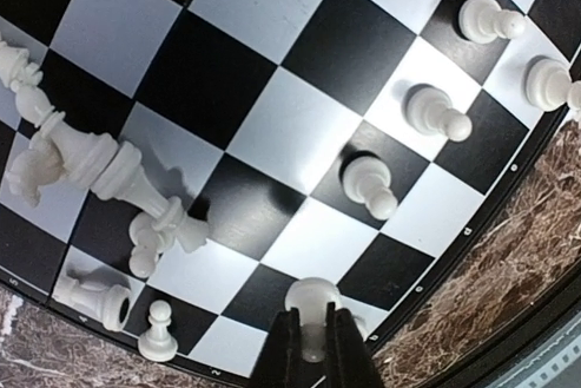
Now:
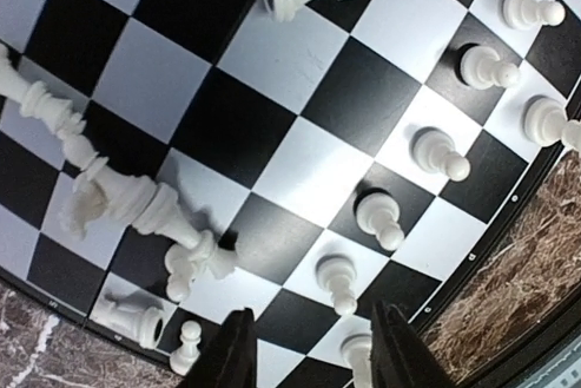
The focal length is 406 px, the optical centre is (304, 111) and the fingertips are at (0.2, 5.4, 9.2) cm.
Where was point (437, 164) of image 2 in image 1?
[434, 123]
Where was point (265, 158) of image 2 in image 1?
[241, 114]
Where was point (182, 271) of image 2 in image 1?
[147, 243]
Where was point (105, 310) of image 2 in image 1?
[67, 288]
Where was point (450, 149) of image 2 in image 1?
[448, 106]
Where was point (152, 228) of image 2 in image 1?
[112, 192]
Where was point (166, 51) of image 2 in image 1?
out of view
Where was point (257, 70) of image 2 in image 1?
[233, 13]
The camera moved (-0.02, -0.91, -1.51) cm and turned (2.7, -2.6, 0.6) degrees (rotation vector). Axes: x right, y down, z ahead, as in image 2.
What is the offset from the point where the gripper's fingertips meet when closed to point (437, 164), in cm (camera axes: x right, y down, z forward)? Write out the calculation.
Same point in image 1: (434, 123)
Lens distortion: too large to triangulate
Estimated depth ≈ 13.3 cm
Right of the camera ≈ 4.6 cm
Down from the camera ≈ 1.8 cm
From the fingertips = (right, down, depth) - fingertips = (4.6, 1.8, 13.3) - (0.2, 5.4, 9.2) = (4.4, -3.6, 4.1) cm
Would the fingertips close on that exact spot? no
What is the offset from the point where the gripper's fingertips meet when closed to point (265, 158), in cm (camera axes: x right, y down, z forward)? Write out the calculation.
Same point in image 1: (241, 114)
Lens distortion: small
Without the rotation = (241, 114) rotated by (-2.7, 2.6, -0.6) degrees = (260, 134)
Disparity in y = 134 - 158 = -24 px
Pixels from centre = 134 - 111 = 23 px
Depth = (focal length · move down - pixels from centre · move ahead) / disparity = (406 · (-0.91) - 23 · (-1.51)) / (-24) = (-369.46 - (-34.73)) / (-24) = -334.73 / (-24) = 13.9 cm
Right of the camera = (x - centre x) · depth / focal length = (265 - 304) · 13.9 / 406 = -1.3 cm
Down from the camera = (y - centre y) · depth / focal length = (158 - 111) · 13.9 / 406 = 1.6 cm
From the fingertips = (right, down, depth) - fingertips = (-1.3, 1.6, 13.9) - (0.2, 5.4, 9.2) = (-1.5, -3.8, 4.7) cm
Would the fingertips close on that exact spot? no
